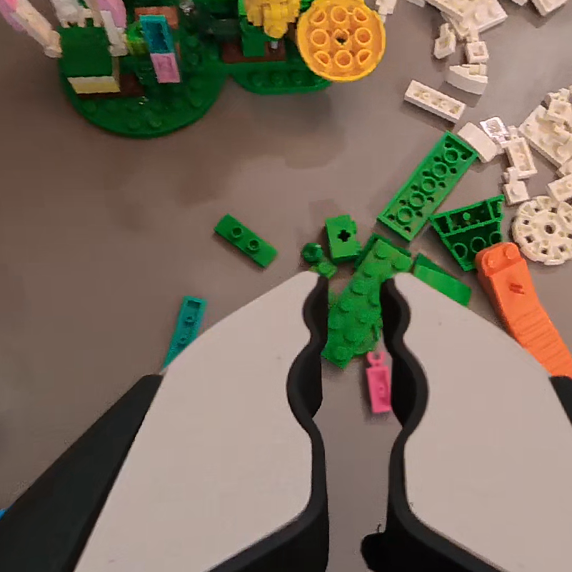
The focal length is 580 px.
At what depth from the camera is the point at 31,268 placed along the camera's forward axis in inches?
8.86

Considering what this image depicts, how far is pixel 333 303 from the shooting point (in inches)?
8.29

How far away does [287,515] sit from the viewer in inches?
2.79

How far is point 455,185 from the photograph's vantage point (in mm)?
224

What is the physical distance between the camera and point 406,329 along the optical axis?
4.07 inches

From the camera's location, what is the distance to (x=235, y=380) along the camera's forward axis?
0.095 m

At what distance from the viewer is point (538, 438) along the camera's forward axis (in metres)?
0.078
